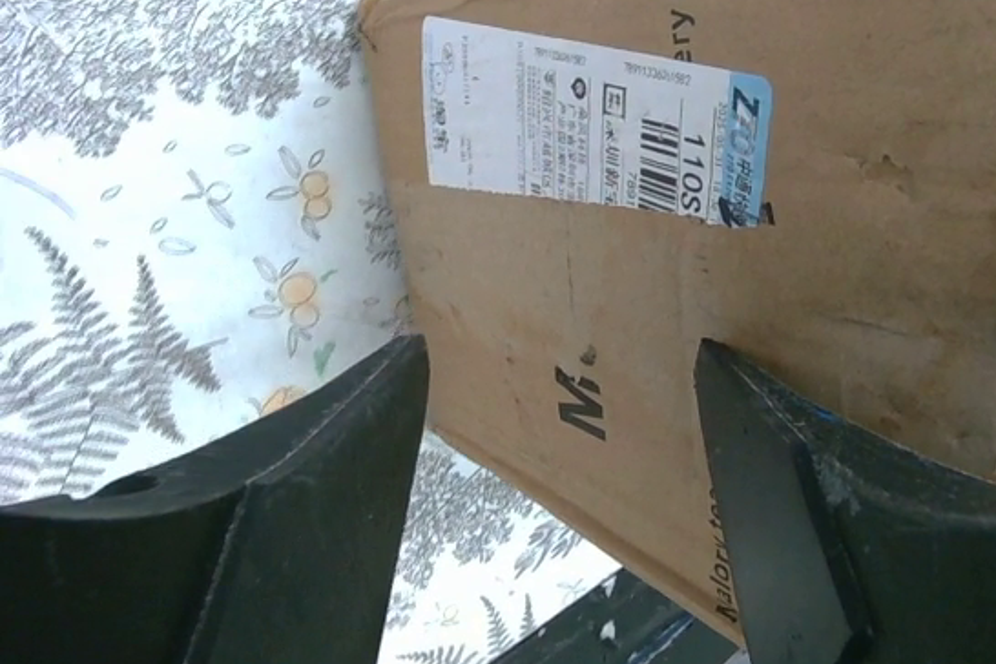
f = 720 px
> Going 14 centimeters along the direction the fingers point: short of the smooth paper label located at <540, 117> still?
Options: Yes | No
No
